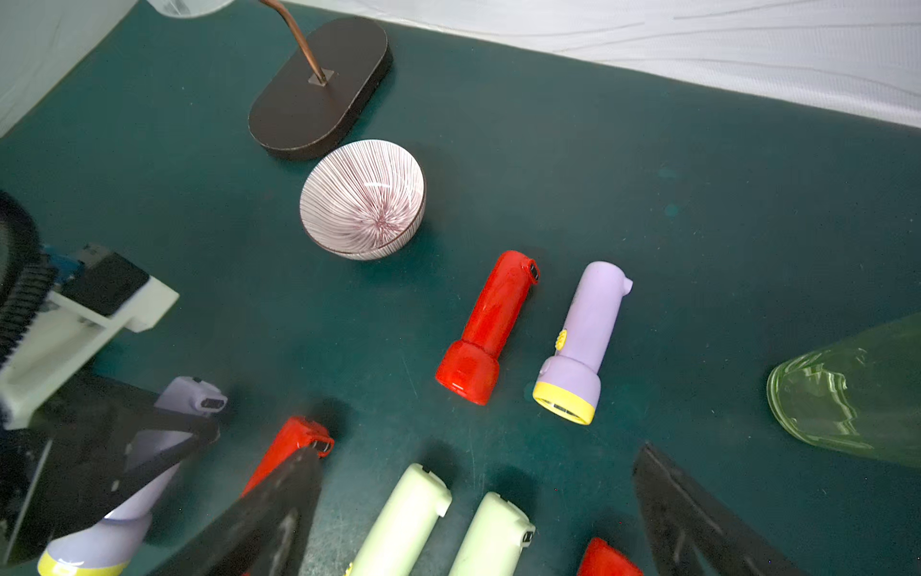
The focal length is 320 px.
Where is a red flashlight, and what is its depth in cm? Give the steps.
Location: (486, 328)
Opposite edges: (458, 394), (519, 252)
Apparent size = sqrt((519 - 458)**2 + (394 - 252)**2) = 155 px
Actual size ~ 12.2 cm
Distance from the camera = focal length * actual size / apparent size = 320 * 12.2 / 155 = 25.2 cm
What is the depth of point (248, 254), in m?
0.341
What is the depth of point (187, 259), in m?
0.343
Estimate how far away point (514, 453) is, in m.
0.258
